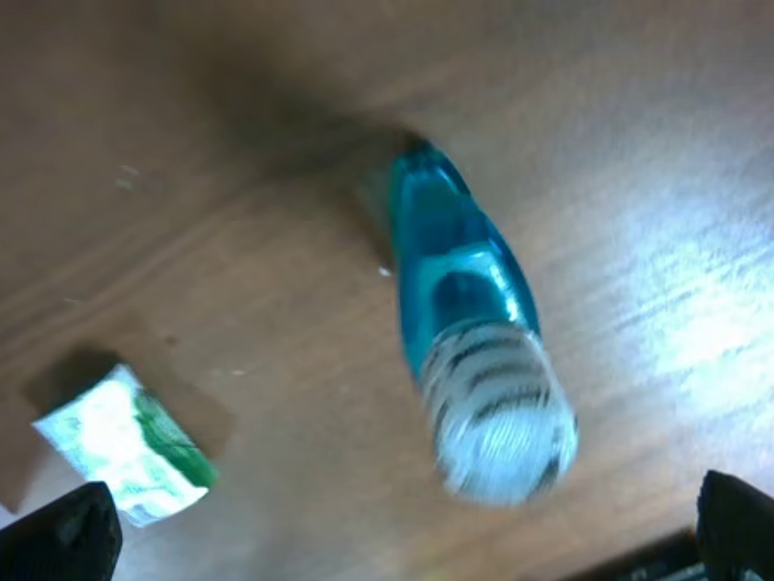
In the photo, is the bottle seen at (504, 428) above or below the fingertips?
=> Above
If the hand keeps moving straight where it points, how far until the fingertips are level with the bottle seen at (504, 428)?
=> 2.4 centimetres
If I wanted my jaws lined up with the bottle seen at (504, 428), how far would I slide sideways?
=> Right 2.5 centimetres
